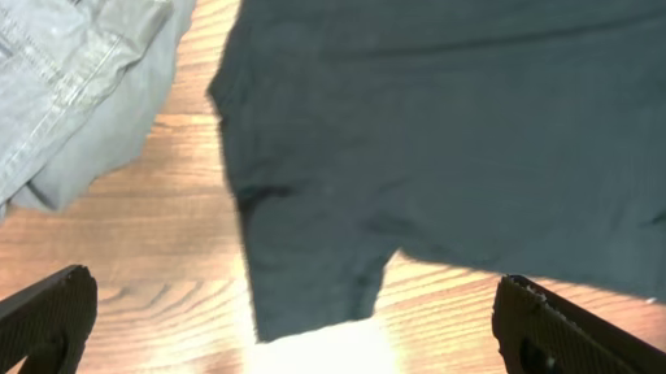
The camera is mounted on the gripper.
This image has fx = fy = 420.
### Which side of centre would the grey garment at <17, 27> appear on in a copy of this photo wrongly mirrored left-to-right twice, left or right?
Left

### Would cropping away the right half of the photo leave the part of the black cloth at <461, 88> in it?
No

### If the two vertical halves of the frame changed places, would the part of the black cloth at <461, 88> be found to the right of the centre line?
No

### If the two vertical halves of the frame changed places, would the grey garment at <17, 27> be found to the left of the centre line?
No

